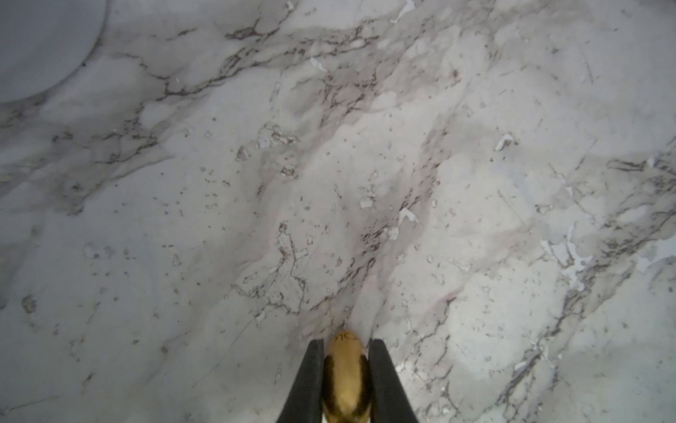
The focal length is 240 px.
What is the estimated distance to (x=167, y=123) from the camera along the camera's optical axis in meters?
0.104

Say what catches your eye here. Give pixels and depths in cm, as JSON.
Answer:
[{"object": "counter", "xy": [475, 146], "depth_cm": 11.5}, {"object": "gold cap", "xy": [346, 370], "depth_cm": 7.7}]

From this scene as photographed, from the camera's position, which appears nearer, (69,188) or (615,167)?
(69,188)

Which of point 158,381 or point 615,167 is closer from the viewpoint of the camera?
point 158,381

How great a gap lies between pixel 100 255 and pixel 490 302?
176 millimetres

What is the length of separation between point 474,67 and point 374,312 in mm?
121

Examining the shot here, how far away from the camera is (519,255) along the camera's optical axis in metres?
0.115

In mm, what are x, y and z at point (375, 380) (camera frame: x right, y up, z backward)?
(10, -45, -69)

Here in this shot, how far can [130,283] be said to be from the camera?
0.101m

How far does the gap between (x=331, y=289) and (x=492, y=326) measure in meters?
0.079

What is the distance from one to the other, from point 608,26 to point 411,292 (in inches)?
6.51

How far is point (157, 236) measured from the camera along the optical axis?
0.335ft

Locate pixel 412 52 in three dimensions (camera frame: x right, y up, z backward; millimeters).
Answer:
(35, 74, -114)

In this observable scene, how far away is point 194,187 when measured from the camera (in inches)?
4.10

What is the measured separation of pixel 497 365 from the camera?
4.43 inches

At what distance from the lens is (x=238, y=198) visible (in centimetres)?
10.5

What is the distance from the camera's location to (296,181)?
108 mm
